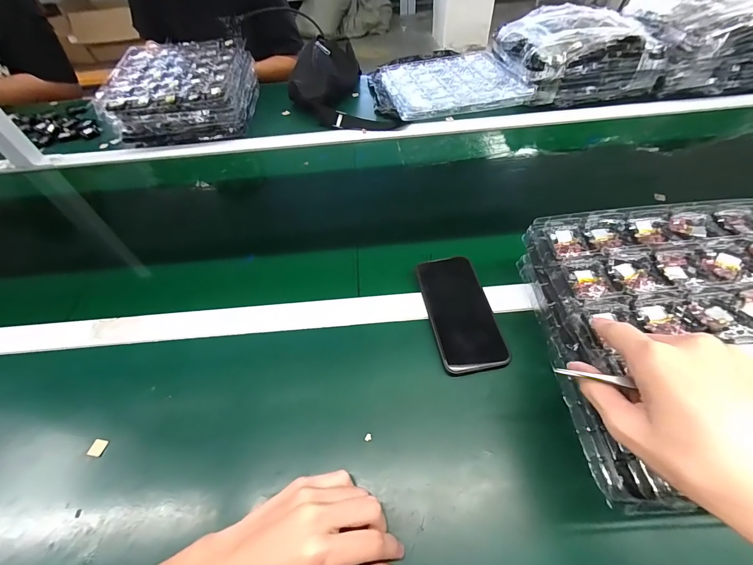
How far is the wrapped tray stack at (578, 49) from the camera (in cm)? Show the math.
Edges: (502, 64), (661, 43)
Physical size across the view: about 36.9 cm
Apparent size = sqrt((661 - 502)^2 + (64 - 43)^2) = 160 px
Focal length: about 340 px
Depth = focal length * physical size / apparent size = 340 * 36.9 / 160 = 78.4 cm
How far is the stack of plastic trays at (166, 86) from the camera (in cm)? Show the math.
Edges: (94, 97), (259, 87)
Physical size across the view: about 38.1 cm
Apparent size = sqrt((259 - 94)^2 + (97 - 87)^2) = 165 px
Depth = focal length * physical size / apparent size = 340 * 38.1 / 165 = 78.5 cm
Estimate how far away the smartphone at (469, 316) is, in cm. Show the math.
Edges: (445, 258), (480, 371)
Physical size across the view: about 15.0 cm
Apparent size = sqrt((480 - 445)^2 + (371 - 258)^2) = 118 px
Depth = focal length * physical size / apparent size = 340 * 15.0 / 118 = 43.2 cm
